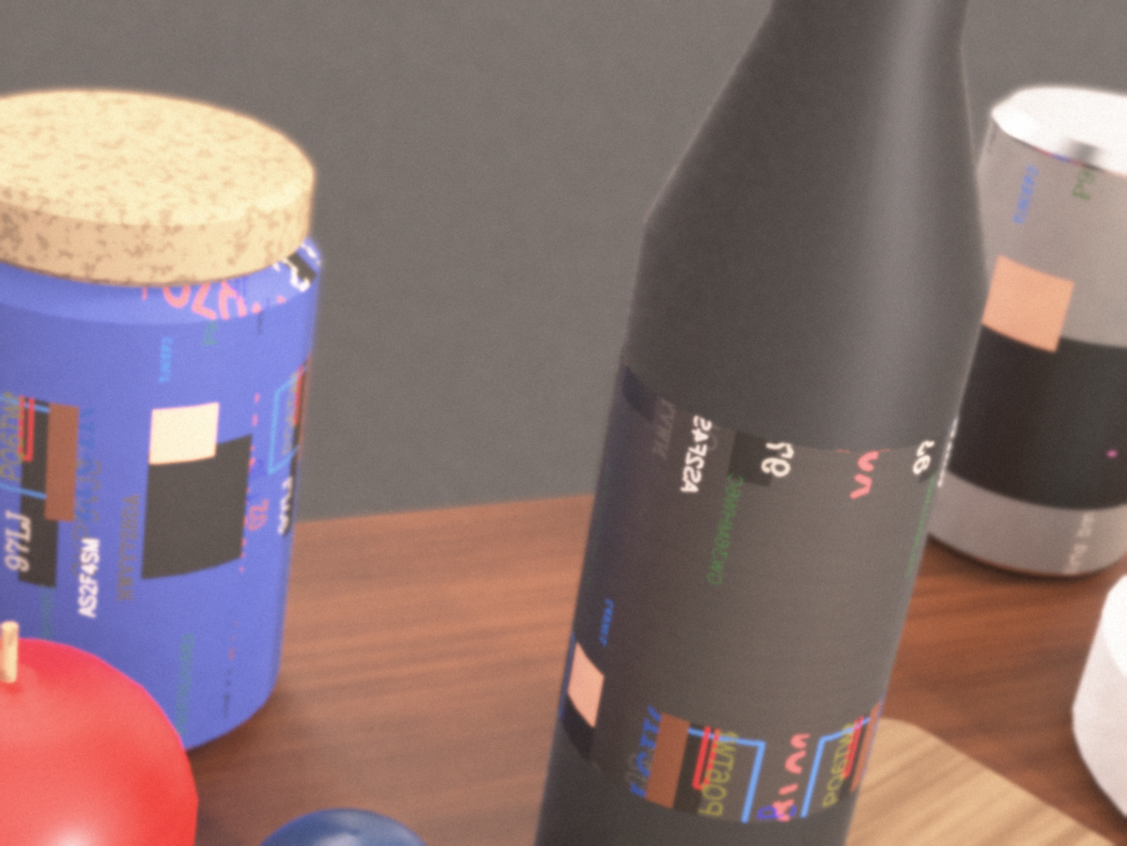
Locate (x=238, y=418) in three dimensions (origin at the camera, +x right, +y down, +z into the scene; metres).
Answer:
(-0.062, -0.001, 0.374)

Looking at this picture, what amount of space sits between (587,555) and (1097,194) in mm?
200

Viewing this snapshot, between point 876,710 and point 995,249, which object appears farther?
point 995,249

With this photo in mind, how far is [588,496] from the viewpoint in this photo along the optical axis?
54.2 cm

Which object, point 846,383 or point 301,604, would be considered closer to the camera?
point 846,383

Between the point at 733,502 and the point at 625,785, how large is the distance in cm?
6.2

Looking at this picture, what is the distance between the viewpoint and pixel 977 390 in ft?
1.707

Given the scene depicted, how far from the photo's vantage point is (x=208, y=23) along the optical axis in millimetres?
3210

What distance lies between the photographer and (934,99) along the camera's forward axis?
30.7 centimetres

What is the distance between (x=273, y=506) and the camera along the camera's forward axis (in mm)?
395

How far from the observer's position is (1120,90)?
3738 mm

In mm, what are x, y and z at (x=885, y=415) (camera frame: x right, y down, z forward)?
(52, -1, 316)

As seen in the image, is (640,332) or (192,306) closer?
(640,332)

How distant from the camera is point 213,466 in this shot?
14.74 inches

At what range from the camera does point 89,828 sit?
311mm

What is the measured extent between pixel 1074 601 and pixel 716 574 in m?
0.231

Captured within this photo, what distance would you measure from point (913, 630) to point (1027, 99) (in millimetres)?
144
